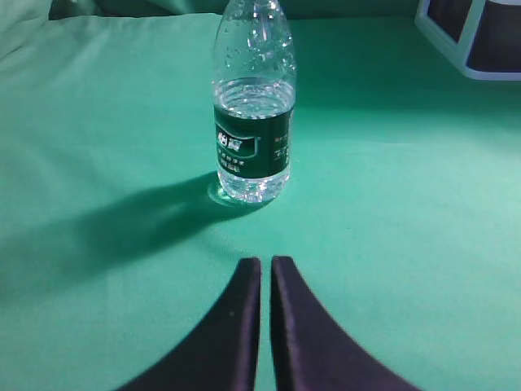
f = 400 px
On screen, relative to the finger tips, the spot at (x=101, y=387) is lower.
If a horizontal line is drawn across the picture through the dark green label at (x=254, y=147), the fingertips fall below it.
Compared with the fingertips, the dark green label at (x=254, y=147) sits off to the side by 8 millimetres to the left.
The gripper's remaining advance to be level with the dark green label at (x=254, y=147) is 172 millimetres.
